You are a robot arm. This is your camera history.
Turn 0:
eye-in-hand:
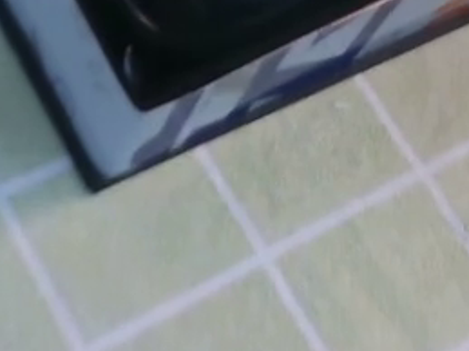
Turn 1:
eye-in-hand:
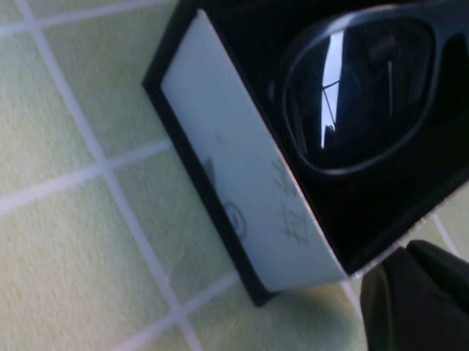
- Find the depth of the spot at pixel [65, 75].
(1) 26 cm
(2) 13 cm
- (2)
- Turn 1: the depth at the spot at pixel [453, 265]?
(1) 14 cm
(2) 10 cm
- (2)
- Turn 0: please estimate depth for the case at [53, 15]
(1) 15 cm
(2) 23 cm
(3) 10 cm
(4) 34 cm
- (2)
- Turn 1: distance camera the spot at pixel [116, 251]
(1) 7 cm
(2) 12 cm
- (2)
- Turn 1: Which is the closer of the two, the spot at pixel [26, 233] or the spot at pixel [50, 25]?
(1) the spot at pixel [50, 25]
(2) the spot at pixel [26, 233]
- (2)
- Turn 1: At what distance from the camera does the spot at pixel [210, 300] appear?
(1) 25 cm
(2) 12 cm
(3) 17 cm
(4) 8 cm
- (2)
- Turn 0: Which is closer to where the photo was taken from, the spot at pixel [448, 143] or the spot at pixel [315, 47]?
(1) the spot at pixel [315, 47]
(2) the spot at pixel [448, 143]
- (1)
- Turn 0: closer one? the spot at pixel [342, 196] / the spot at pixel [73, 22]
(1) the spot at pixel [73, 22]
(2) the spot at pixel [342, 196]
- (1)
